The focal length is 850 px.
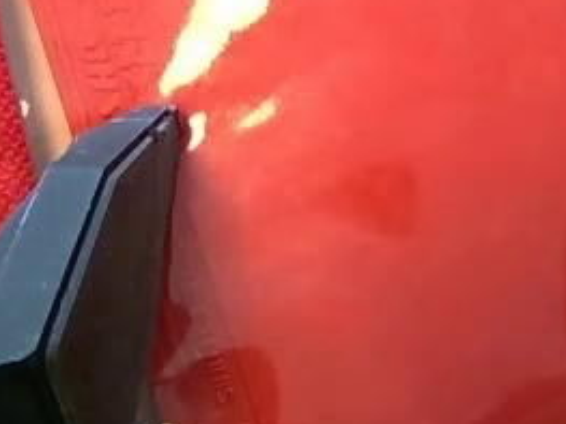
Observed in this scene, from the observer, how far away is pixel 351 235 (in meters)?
0.127

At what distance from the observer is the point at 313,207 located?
12.7cm

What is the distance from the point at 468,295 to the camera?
0.126m

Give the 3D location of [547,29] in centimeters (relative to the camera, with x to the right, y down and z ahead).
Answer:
(4.3, -2.9, 13.1)

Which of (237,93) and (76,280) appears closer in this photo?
(76,280)

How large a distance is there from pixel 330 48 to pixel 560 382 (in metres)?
0.060

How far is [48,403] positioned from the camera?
0.081m

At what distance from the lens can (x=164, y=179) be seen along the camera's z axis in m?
0.117

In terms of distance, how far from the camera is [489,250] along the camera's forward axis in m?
0.127

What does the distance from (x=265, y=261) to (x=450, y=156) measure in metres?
0.032

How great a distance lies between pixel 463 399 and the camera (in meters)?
0.124

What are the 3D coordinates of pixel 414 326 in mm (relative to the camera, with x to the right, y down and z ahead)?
(19, 16, 125)

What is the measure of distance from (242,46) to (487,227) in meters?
0.047

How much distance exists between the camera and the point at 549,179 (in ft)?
0.420

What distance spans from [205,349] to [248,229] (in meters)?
0.018

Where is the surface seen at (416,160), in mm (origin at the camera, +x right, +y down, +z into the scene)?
(20, -8, 128)

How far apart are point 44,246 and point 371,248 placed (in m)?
0.052

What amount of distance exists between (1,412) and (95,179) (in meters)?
0.030

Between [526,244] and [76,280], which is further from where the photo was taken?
[526,244]

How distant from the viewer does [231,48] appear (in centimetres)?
13.0

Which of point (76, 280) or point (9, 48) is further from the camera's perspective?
point (9, 48)
